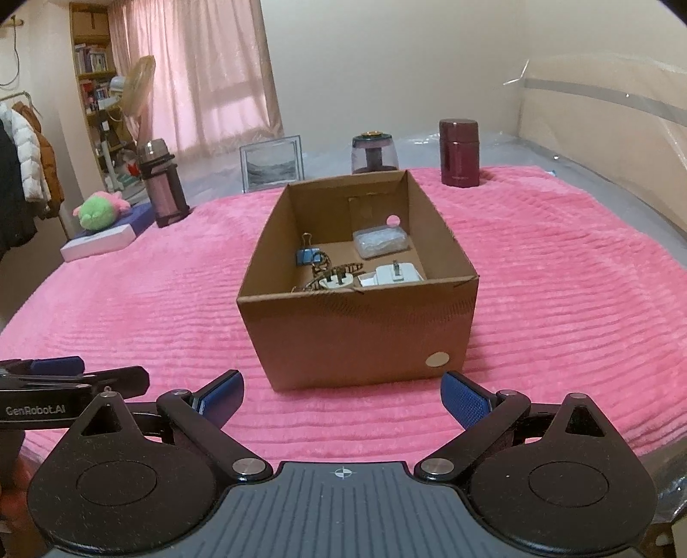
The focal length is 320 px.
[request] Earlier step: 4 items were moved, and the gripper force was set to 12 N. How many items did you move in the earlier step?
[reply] 4 items
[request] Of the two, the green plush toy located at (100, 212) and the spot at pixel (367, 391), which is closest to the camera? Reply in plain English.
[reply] Between the green plush toy located at (100, 212) and the spot at pixel (367, 391), the one more in the foreground is the spot at pixel (367, 391).
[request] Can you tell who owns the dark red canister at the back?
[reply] No, I can't tell from the photo.
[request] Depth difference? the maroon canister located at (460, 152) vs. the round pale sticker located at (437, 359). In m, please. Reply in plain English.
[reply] How much farther the maroon canister located at (460, 152) is than the round pale sticker located at (437, 359) from the camera: 0.437 m.
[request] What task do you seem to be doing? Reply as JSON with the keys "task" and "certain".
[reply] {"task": "picking items from or placing items into a cardboard box", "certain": false}
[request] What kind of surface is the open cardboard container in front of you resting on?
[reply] A pink ribbed cloth
